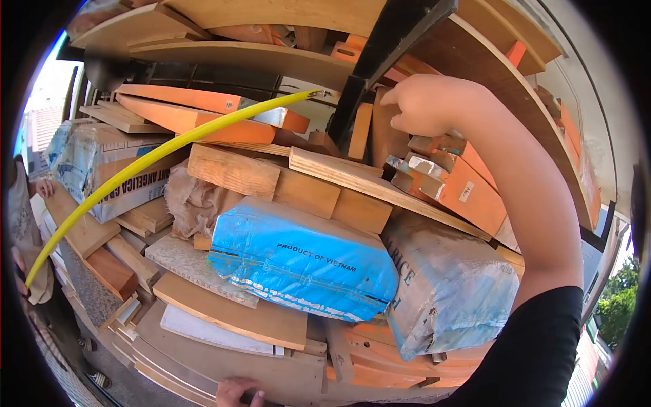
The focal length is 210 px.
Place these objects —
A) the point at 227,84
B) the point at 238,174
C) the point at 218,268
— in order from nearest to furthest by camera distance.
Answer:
the point at 218,268
the point at 238,174
the point at 227,84

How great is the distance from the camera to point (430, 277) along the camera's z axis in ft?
0.946

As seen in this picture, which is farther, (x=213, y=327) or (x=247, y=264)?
(x=213, y=327)

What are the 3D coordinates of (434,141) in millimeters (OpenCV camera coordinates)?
(183, -121, 310)

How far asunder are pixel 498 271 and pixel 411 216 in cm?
23.0

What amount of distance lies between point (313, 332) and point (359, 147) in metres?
0.510

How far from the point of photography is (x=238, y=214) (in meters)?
0.290

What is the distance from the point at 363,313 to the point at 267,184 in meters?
0.305

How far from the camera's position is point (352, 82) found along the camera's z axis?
0.474m

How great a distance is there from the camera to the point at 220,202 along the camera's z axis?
46.5cm

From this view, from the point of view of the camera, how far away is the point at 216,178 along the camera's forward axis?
0.338m

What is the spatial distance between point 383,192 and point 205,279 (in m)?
0.387

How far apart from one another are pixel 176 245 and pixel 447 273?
1.891 ft

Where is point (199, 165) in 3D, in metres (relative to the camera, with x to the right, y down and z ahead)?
(-0.241, -0.086, 0.329)

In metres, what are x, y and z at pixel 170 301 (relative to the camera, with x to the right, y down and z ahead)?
(-0.358, 0.205, 0.340)

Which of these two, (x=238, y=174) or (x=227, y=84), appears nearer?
(x=238, y=174)

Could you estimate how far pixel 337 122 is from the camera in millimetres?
586

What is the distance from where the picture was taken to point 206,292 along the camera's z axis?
0.362 m

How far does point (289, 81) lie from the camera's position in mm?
663

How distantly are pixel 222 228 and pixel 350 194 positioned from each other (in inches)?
8.95

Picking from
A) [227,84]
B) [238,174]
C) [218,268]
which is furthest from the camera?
[227,84]

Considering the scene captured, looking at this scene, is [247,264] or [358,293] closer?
[247,264]

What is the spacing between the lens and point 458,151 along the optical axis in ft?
0.863
